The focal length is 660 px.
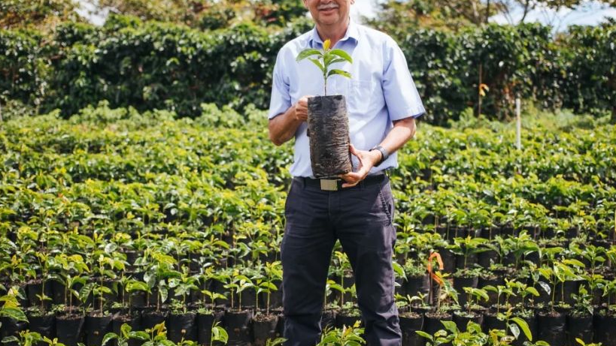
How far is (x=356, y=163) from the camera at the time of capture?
9.56 ft

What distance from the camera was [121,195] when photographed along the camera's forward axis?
587 centimetres

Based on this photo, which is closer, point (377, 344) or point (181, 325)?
point (377, 344)

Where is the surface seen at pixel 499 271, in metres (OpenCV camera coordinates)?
(1.40, 0.72, 4.84)

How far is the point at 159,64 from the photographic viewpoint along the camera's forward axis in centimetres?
1584

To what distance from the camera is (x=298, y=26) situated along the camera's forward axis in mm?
16219

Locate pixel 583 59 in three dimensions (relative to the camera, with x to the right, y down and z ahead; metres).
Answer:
(6.30, -2.60, 14.98)

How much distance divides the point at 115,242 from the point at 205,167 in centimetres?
297

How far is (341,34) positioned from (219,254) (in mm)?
2438

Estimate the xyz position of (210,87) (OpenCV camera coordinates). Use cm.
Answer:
(-235, -206, 1601)

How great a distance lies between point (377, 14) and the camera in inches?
1185

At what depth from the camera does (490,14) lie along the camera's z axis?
23190 mm

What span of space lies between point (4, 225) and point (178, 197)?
1.41 metres

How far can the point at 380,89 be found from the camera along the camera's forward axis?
9.72 feet

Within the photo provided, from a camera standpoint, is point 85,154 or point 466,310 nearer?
point 466,310

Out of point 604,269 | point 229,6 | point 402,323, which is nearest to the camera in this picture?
point 402,323

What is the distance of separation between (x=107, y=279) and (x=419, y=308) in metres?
1.98

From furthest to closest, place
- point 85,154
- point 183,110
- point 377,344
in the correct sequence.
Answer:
point 183,110, point 85,154, point 377,344

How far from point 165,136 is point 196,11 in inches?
624

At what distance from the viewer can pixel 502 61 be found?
48.8ft

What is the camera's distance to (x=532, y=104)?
605 inches

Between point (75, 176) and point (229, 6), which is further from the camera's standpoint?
point (229, 6)

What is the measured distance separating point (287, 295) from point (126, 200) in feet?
9.52
